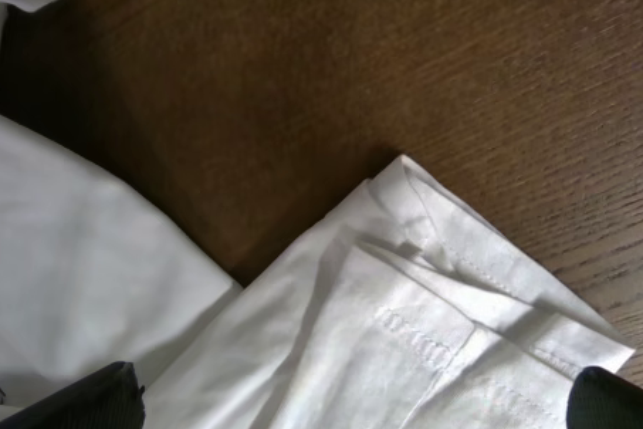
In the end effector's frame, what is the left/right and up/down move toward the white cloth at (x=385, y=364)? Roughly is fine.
Go 1 centimeter to the right and 5 centimeters down.
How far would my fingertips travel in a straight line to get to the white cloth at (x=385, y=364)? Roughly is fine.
9 centimeters from the fingertips.
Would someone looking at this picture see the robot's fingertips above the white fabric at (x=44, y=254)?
Nope.
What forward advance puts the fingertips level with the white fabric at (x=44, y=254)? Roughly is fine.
Approx. 10 centimeters.
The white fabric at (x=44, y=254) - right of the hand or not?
nope
